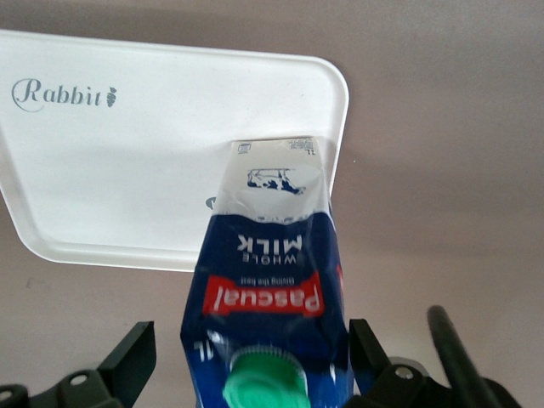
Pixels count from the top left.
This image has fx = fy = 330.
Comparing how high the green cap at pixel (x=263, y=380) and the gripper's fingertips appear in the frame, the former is lower.
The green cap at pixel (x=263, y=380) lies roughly 1.9 in from the fingertips.
